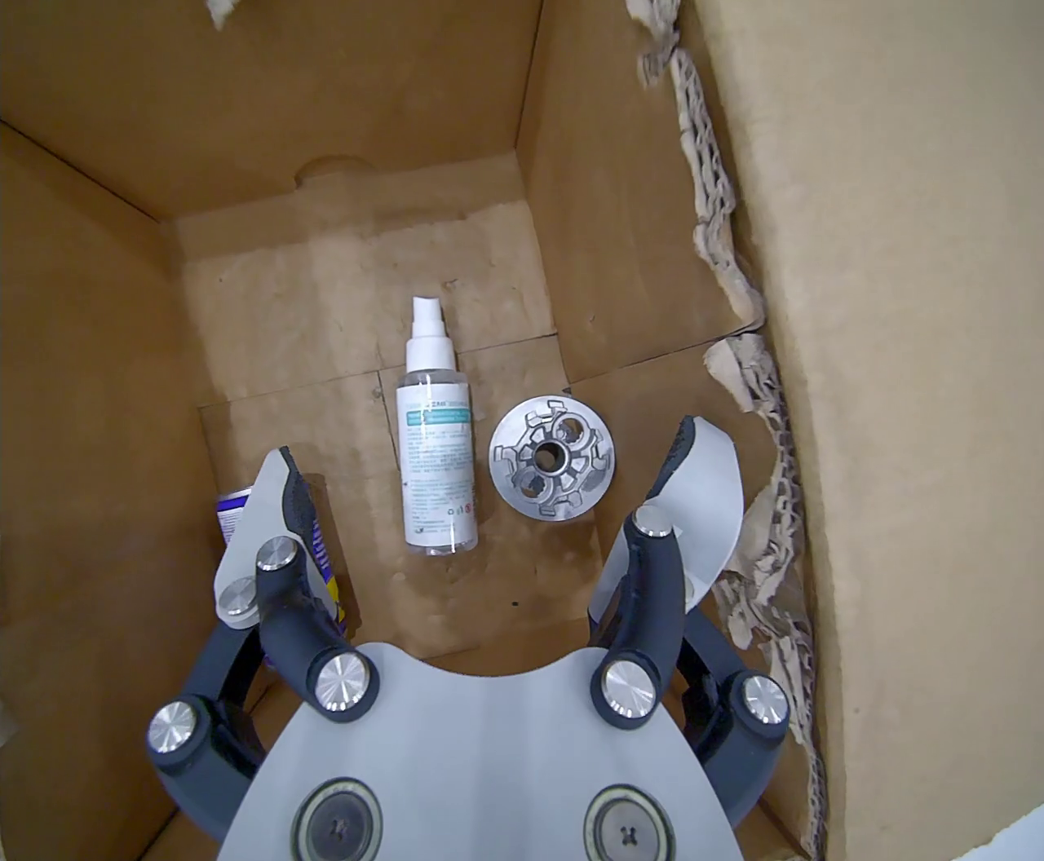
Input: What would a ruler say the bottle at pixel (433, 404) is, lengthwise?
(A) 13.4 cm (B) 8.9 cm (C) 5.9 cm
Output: (A) 13.4 cm
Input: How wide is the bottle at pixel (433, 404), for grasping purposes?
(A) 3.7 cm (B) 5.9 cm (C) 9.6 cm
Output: (A) 3.7 cm
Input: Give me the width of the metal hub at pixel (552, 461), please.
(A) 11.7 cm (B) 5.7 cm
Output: (B) 5.7 cm
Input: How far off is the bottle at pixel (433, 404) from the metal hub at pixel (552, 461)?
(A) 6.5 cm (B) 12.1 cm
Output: (A) 6.5 cm
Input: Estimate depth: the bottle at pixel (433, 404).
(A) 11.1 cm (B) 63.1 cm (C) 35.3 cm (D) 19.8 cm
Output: (D) 19.8 cm
